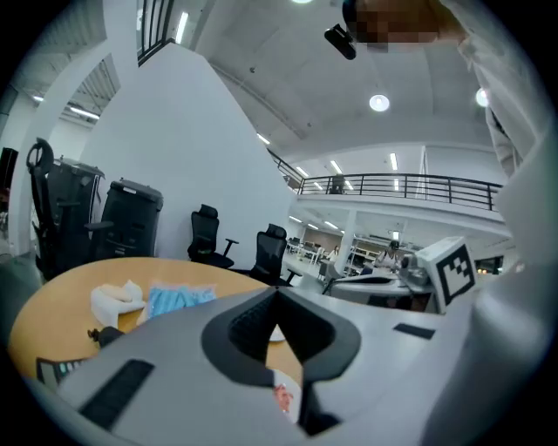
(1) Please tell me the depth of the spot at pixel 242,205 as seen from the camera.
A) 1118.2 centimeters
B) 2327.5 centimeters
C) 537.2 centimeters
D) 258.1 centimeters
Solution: D
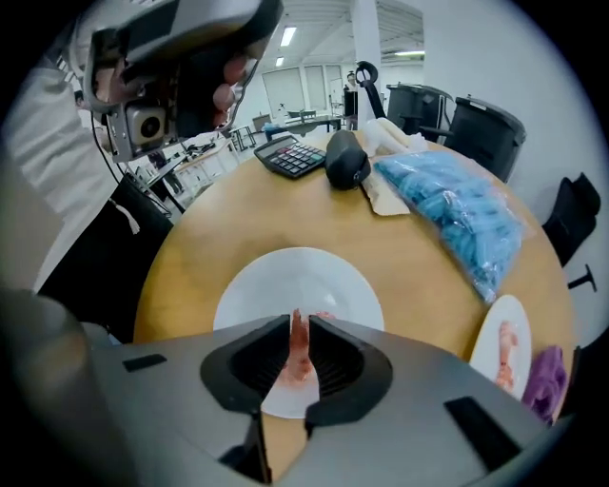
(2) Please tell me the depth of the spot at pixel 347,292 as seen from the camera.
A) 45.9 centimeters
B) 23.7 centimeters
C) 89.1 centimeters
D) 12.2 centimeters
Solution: D
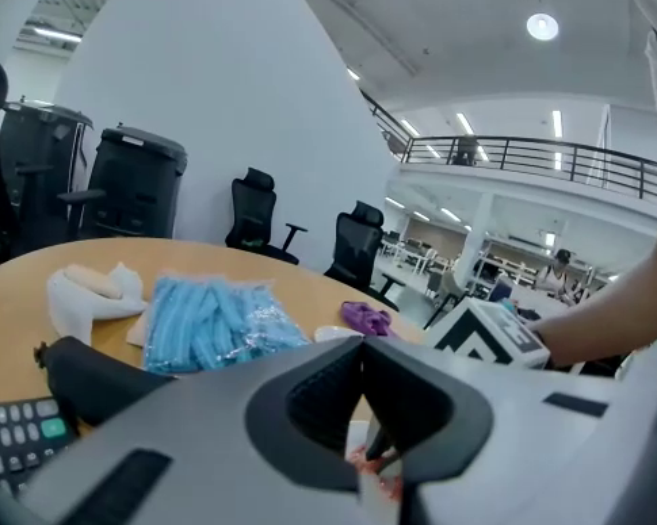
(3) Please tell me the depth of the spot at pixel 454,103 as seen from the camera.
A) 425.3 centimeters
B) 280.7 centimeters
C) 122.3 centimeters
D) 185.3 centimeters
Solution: B
